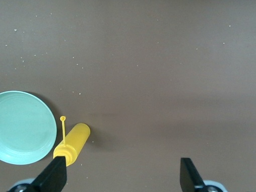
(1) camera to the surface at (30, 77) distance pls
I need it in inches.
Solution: Approx. 20.3 inches.
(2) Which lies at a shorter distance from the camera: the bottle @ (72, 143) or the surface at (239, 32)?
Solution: The bottle @ (72, 143).
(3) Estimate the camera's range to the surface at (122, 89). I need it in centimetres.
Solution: Approx. 51.6 centimetres.
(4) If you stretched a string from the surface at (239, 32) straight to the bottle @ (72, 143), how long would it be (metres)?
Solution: Approx. 0.487 metres.
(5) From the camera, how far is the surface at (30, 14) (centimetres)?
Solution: Approx. 48.8 centimetres.
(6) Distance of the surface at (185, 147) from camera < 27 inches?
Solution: Yes.
